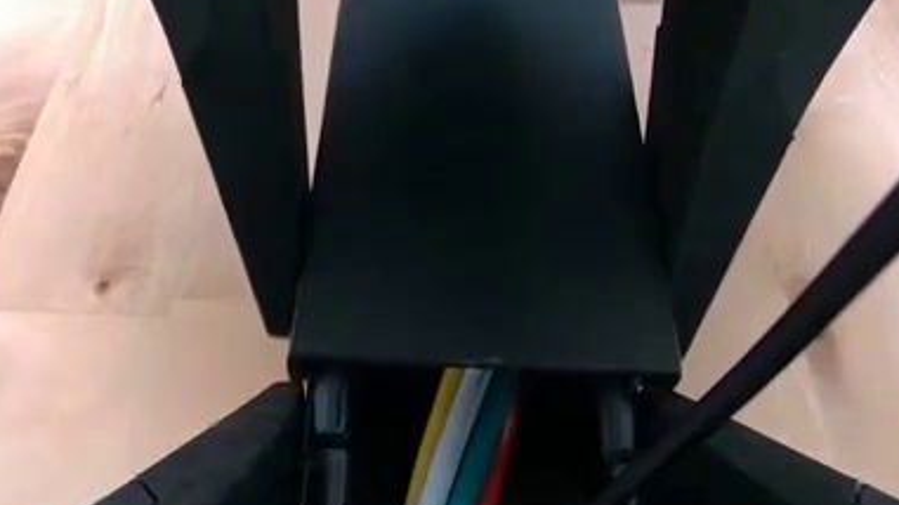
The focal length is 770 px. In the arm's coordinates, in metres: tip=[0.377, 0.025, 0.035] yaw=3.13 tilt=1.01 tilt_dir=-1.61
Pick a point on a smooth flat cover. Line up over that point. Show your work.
Smooth flat cover: pixel (480, 123)
Going straight down, the gripper lands at: (484, 425)
Error right in the picture ≈ 0.001 m
Error up in the picture ≈ 0.043 m
Picture right, in the arm's axes = (cos(yaw), sin(yaw)) = (cos(3.13), sin(3.13)) = (-1.000, 0.012)
Picture up, in the arm's axes = (-sin(yaw), cos(yaw)) = (-0.012, -1.000)
Move = error right × picture right + error up × picture up = 0.001 × (-1.000, 0.012) + 0.043 × (-0.012, -1.000) = (-0.002, -0.043) m
New position = tip + move = (0.377, 0.025) + (-0.002, -0.043) = (0.375, -0.018) m
Distance to move = √((-0.002)² + (-0.043)²) = 0.043 m
Lined up before moving (within 0.02 m)? 0.043 ≥ 0.02, so no
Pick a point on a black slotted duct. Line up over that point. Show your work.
Black slotted duct: pixel (326, 454)
Going straight down, the gripper lands at: (484, 425)
Error right in the picture ≈ -0.022 m
Error up in the picture ≈ -0.008 m
Picture right, in the arm's axes = (cos(yaw), sin(yaw)) = (cos(3.13), sin(3.13)) = (-1.000, 0.012)
Picture up, in the arm's axes = (-sin(yaw), cos(yaw)) = (-0.012, -1.000)
Move = error right × picture right + error up × picture up = -0.022 × (-1.000, 0.012) + (-0.008) × (-0.012, -1.000) = (0.022, 0.008) m
New position = tip + move = (0.377, 0.025) + (0.022, 0.008) = (0.399, 0.033) m
Distance to move = √(0.022² + 0.008²) = 0.023 m
Lined up before moving (within 0.02 m)? 0.023 ≥ 0.02, so no
